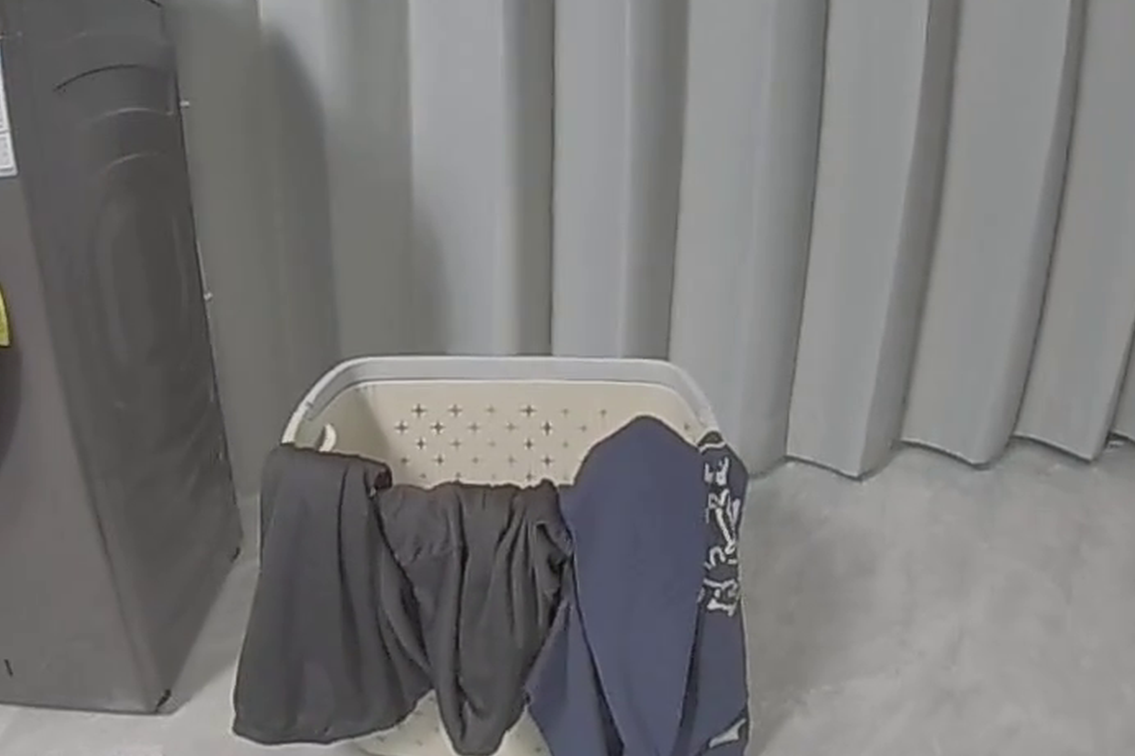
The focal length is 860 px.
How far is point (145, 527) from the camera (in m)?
0.877
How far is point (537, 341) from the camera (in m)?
1.270
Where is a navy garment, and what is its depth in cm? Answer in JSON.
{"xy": [642, 673], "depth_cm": 68.2}
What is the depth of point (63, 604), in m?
0.816
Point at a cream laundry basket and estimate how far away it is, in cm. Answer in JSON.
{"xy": [445, 418], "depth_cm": 93.2}
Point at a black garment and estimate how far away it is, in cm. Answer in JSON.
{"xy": [391, 594], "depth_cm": 69.1}
